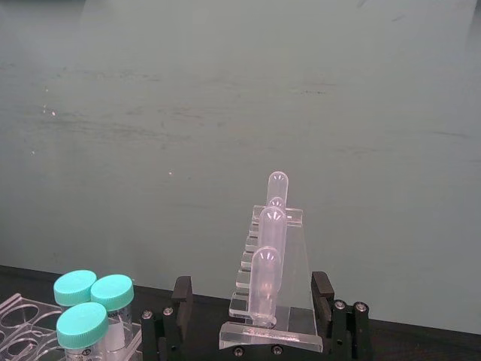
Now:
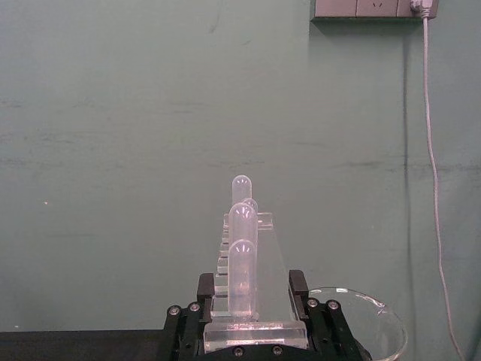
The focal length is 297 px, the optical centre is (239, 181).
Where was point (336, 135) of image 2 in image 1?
out of view
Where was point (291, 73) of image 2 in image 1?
[443, 56]
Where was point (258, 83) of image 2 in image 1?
[402, 66]
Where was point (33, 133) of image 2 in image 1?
[167, 106]
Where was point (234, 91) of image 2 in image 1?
[373, 74]
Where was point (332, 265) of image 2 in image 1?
[448, 265]
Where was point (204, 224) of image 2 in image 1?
[317, 208]
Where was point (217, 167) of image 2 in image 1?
[342, 152]
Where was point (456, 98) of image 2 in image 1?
out of view
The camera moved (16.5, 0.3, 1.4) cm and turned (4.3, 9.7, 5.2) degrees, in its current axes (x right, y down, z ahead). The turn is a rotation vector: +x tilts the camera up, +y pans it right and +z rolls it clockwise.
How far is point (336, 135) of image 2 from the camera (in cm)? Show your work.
Same point in image 1: out of view, so can't triangulate
Depth by eye ≈ 68.6 cm
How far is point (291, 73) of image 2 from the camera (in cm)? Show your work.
Same point in image 1: (443, 56)
Lens distortion: small
Corrected for the turn = (443, 56) rotated by (-4.3, -9.7, -5.2) degrees = (362, 78)
Disparity in x = 362 - 291 = 71 px
Pixels from centre = 362 - 239 = 123 px
Depth = (focal length · move right - pixels from centre · move ahead) / disparity = (297 · 16.5 - 123 · 1.4) / 71 = (4900.5 - 172.2) / 71 = 4728.3 / 71 = 66.6 cm
